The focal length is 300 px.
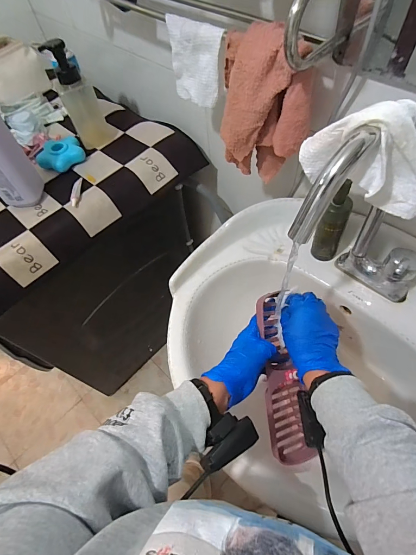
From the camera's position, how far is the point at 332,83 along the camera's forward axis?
44.2cm

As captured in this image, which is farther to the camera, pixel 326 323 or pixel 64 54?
pixel 64 54

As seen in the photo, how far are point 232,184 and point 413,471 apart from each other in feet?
2.203

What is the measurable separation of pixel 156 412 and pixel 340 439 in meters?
0.188

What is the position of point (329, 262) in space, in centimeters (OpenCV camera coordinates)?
(23.1, -2.9, 57.9)

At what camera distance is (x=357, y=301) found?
0.538 meters

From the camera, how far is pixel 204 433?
1.131 feet

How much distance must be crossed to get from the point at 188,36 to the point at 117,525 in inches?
23.15

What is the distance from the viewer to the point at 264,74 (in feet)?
1.250

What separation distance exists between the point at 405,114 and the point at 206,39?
0.312 meters

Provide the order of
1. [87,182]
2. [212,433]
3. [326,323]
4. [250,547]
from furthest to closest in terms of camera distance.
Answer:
[87,182] → [326,323] → [212,433] → [250,547]

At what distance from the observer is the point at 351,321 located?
0.566 meters

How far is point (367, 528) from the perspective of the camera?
0.812 feet

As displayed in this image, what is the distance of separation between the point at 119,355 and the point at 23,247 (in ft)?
1.847

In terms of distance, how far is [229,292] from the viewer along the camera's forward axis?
2.011 ft

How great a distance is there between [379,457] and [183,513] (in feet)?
0.572

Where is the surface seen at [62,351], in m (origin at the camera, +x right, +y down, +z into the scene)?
(-0.417, 0.213, 0.876)

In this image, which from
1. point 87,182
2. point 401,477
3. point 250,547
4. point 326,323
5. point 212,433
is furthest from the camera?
point 87,182

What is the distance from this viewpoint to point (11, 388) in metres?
1.252

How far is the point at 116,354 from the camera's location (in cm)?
102.1

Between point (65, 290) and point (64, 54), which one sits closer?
point (64, 54)

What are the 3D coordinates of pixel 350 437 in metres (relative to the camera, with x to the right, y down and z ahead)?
(0.139, 0.156, 0.297)
